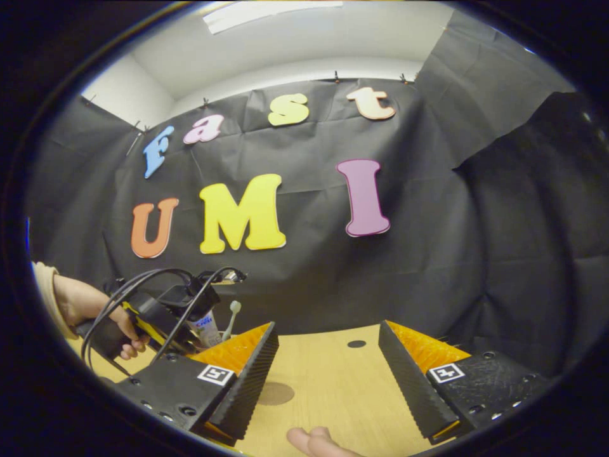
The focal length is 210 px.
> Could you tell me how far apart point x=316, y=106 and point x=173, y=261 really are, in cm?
108.0 cm
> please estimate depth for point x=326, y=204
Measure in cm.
71.7 cm
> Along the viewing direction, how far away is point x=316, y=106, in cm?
89.4 cm
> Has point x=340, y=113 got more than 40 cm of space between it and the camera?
yes
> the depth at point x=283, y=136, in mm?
873 mm
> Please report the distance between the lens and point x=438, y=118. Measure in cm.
70.9 cm
